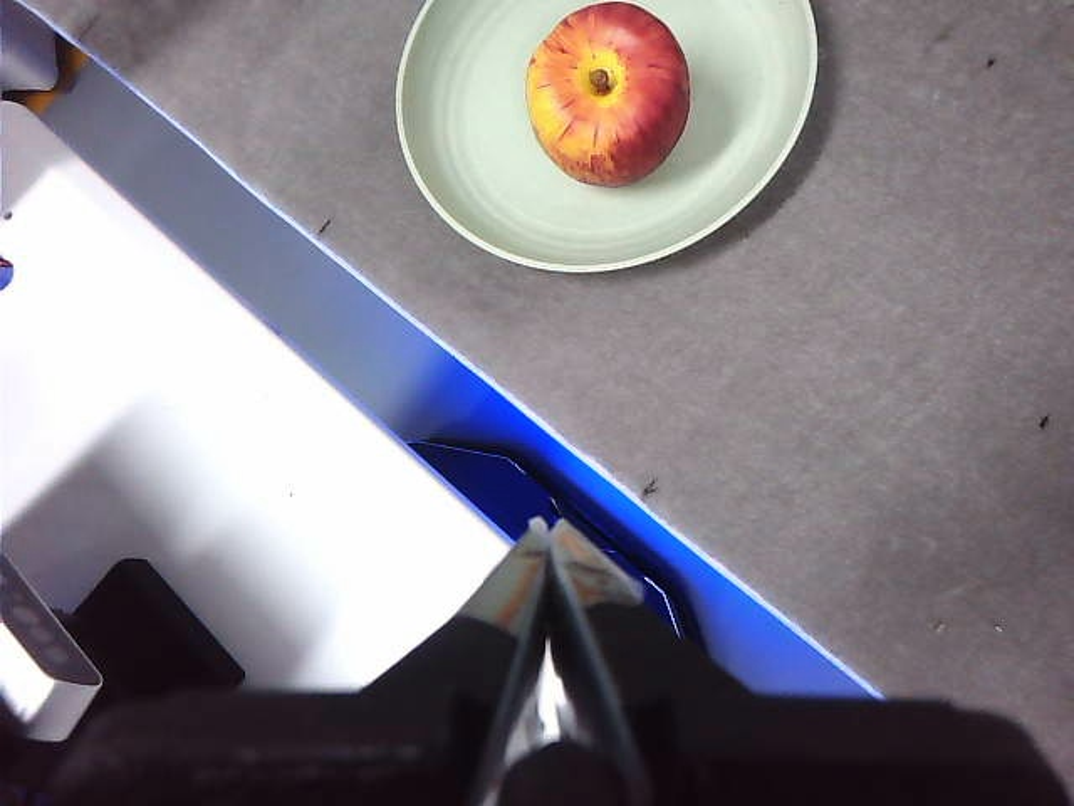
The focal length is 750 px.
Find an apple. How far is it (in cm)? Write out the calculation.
Location: (608, 91)
Endpoints: (527, 94), (688, 94)
Size in the image = 688 − 527 = 161 px
Actual size ≈ 6.9 cm
Depth = focal length × actual size / size in the image = 750 × 6.9 / 161 = 32.1 cm
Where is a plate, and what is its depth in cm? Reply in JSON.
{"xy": [487, 158], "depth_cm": 39.4}
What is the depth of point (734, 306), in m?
0.351
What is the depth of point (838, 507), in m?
0.323
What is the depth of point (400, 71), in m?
0.391
